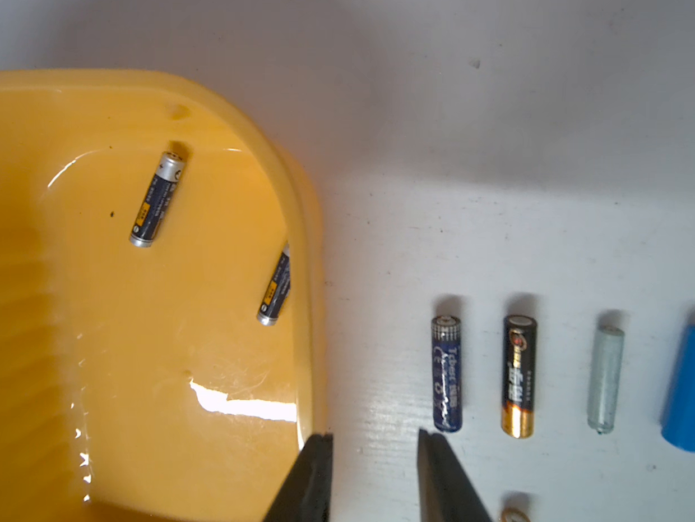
If the end effector should aim straight at the black-and-copper battery seen at (170, 169), what in-plane move is needed, in inches? Reply in plain English.

Go 3.5 inches to the left and 1.5 inches up.

Tell me the along-axis distance from the gripper's tips to the black-and-copper battery seen at (170, 169). In inches, please. Reply in plain English.

About 3.9 inches.

